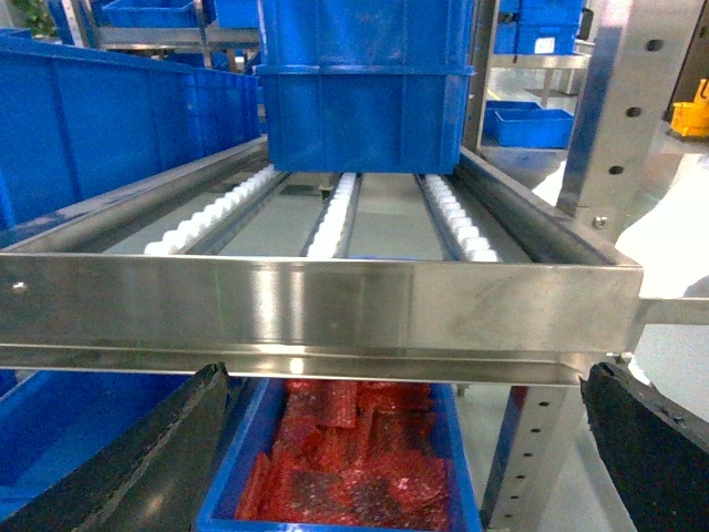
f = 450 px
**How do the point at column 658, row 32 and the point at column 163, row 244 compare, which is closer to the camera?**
the point at column 658, row 32

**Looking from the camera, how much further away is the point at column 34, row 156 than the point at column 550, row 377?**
87 millimetres

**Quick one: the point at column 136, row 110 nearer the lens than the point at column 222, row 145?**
yes

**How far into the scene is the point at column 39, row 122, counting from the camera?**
419 millimetres

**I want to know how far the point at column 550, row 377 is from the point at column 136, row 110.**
594 millimetres

